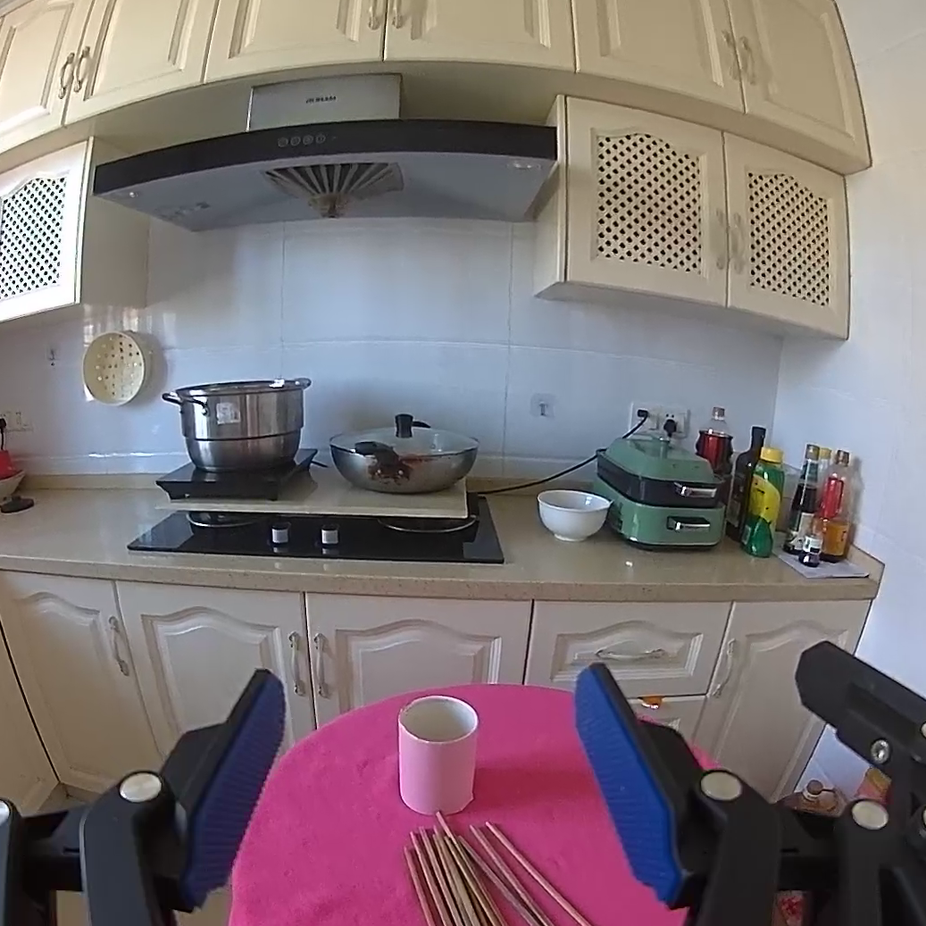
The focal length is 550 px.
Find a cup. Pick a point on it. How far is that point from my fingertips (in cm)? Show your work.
Where the fingertips would meet: at (426, 681), depth ≈ 13.1 cm
Cup: at (438, 767), depth ≈ 50.2 cm
Forward = object depth − fingertip depth = 50.2 − 13.1 = 37.1 cm
Right of the fingertips ≈ 1.2 cm
Down from the fingertips ≈ 18.7 cm
Straight-line distance = √(forward² + right² + down²) = √(37.1² + 1.2² + 18.7²) = 41.6 cm
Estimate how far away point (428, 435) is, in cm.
116.2
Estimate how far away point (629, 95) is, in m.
0.773
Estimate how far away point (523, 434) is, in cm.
138.1
